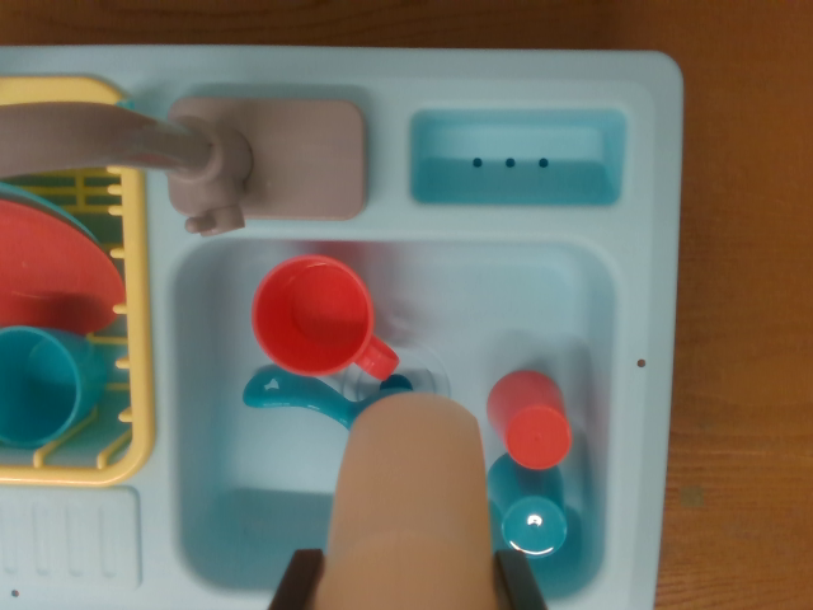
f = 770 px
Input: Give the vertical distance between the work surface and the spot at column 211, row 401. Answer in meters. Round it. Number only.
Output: 0.07
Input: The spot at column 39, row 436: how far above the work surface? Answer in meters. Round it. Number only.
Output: 0.10
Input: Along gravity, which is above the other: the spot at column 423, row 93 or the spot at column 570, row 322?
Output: spot at column 423, row 93
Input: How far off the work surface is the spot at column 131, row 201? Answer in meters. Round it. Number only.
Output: 0.11
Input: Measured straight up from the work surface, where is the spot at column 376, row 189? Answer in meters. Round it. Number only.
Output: 0.10
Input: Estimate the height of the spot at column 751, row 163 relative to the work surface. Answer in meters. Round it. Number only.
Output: 0.00
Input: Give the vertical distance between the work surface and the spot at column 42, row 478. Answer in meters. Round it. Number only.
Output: 0.12
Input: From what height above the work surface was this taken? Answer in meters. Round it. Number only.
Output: 0.45
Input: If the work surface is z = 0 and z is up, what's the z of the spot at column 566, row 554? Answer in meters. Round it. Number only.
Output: 0.07
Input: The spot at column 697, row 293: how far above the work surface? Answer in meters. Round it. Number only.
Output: 0.00
